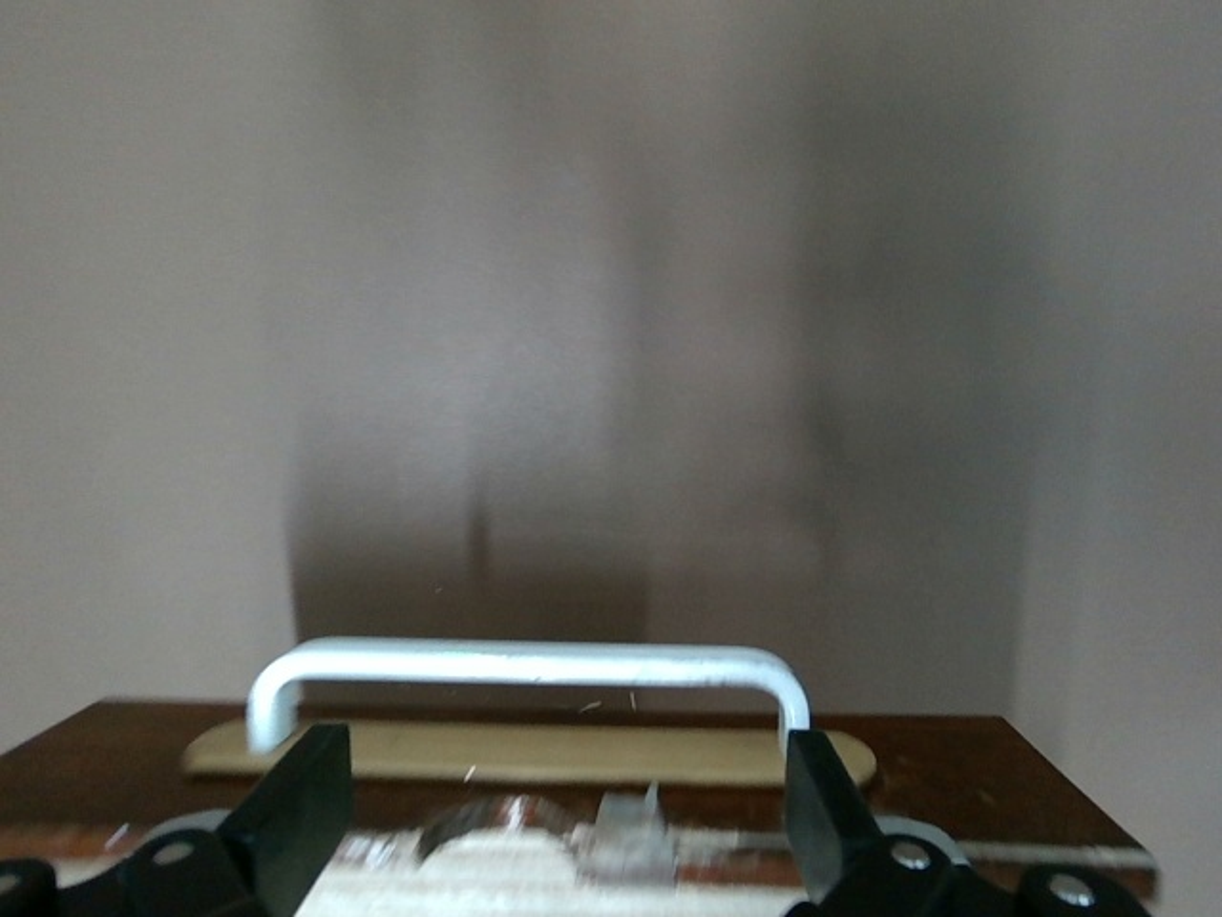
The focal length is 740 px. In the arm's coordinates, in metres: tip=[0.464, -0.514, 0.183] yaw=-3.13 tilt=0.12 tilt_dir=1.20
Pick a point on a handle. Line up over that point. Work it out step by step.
Handle: at (524, 675)
Where the gripper would land: (614, 515)
Error right in the image ~ -0.020 m
Error up in the image ~ -0.012 m
Image right, in the arm's axes = (cos(yaw), sin(yaw)) = (cos(-3.13), sin(-3.13)) = (-1.000, -0.012)
Image up, in the arm's axes = (-sin(yaw), cos(yaw)) = (0.012, -1.000)
Move = error right * image right + error up * image up = -0.020 * (-1.000, -0.012) + (-0.012) * (0.012, -1.000) = (0.020, 0.012) m
New position = tip + move = (0.464, -0.514) + (0.020, 0.012) = (0.484, -0.502) m
Length of the move = sqrt(0.020**2 + 0.012**2) = 0.023 m
Lined up to begin with (within 0.02 m)? 0.023 >= 0.02, so no
